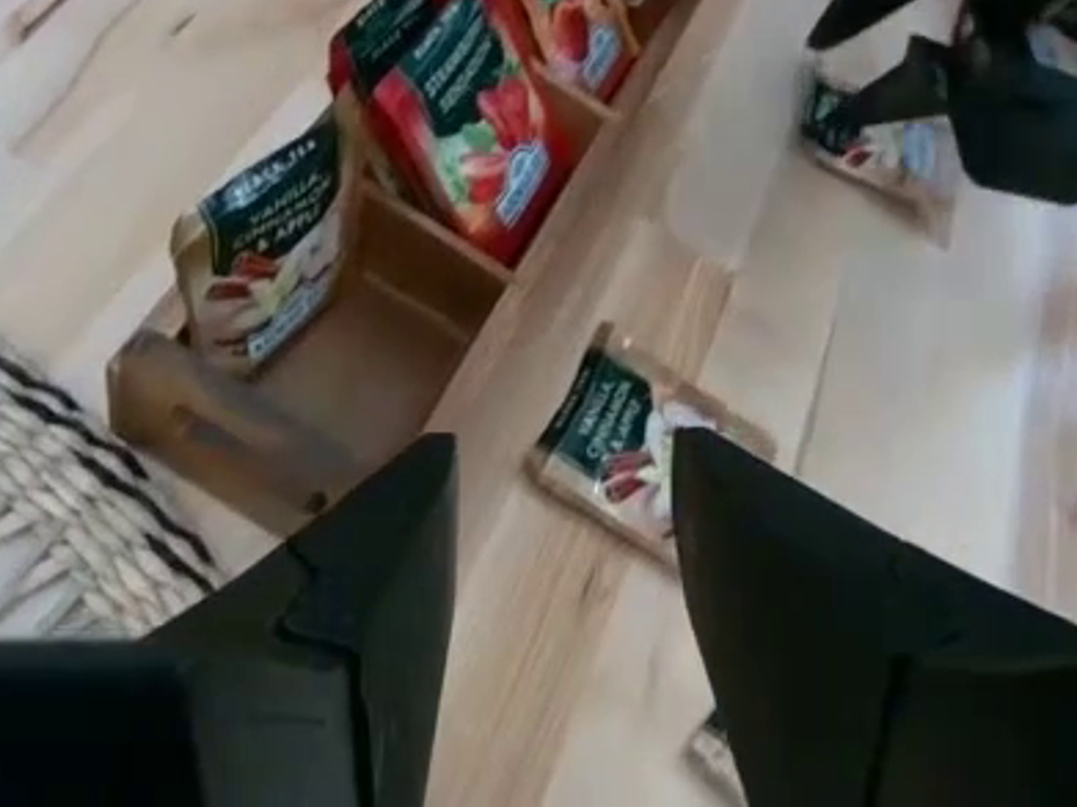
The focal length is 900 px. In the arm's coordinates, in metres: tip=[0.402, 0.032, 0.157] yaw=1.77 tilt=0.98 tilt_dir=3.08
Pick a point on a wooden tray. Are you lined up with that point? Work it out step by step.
Wooden tray: at (274, 436)
Spot straight below the gripper: (322, 699)
Offset right in the image ≈ -0.027 m
Offset up in the image ≈ 0.041 m
Image right, in the arm's axes = (cos(yaw), sin(yaw)) = (cos(1.77), sin(1.77)) = (-0.198, 0.980)
Image up, in the arm's axes = (-sin(yaw), cos(yaw)) = (-0.980, -0.198)
Move = offset right × image right + offset up × image up = -0.027 × (-0.198, 0.980) + 0.041 × (-0.980, -0.198) = (-0.035, -0.035) m
Target = tip + move = (0.402, 0.032) + (-0.035, -0.035) = (0.367, -0.003) m
Length of the move = √((-0.035)² + (-0.035)²) = 0.049 m
Lined up (within 0.02 m)? 0.049 ≥ 0.02, so no
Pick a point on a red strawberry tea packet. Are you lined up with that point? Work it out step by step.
Red strawberry tea packet: at (488, 150)
Spot straight below the gripper: (322, 699)
Offset right in the image ≈ 0.023 m
Offset up in the image ≈ 0.143 m
Image right, in the arm's axes = (cos(yaw), sin(yaw)) = (cos(1.77), sin(1.77)) = (-0.198, 0.980)
Image up, in the arm's axes = (-sin(yaw), cos(yaw)) = (-0.980, -0.198)
Move = offset right × image right + offset up × image up = 0.023 × (-0.198, 0.980) + 0.143 × (-0.980, -0.198) = (-0.145, -0.006) m
Target = tip + move = (0.402, 0.032) + (-0.145, -0.006) = (0.257, 0.026) m
Length of the move = √((-0.145)² + (-0.006)²) = 0.145 m
Lined up (within 0.02 m)? 0.145 ≥ 0.02, so no
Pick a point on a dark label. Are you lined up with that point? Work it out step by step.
Dark label: at (274, 202)
Spot straight below the gripper: (322, 699)
Offset right in the image ≈ -0.036 m
Offset up in the image ≈ 0.092 m
Image right, in the arm's axes = (cos(yaw), sin(yaw)) = (cos(1.77), sin(1.77)) = (-0.198, 0.980)
Image up, in the arm's axes = (-sin(yaw), cos(yaw)) = (-0.980, -0.198)
Move = offset right × image right + offset up × image up = -0.036 × (-0.198, 0.980) + 0.092 × (-0.980, -0.198) = (-0.083, -0.053) m
Target = tip + move = (0.402, 0.032) + (-0.083, -0.053) = (0.319, -0.021) m
Length of the move = √((-0.083)² + (-0.053)²) = 0.098 m
Lined up (within 0.02 m)? 0.098 ≥ 0.02, so no
